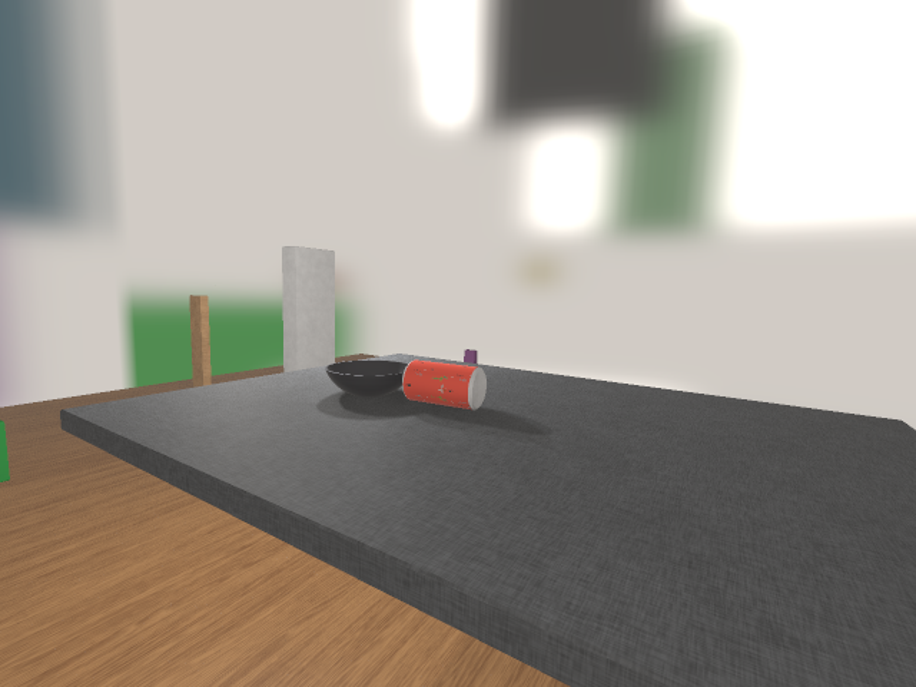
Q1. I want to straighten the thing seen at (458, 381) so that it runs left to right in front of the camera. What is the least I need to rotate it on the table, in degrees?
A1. 25 deg

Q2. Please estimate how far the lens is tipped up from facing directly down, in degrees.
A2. 83 deg

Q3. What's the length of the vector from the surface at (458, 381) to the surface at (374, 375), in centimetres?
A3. 14 centimetres

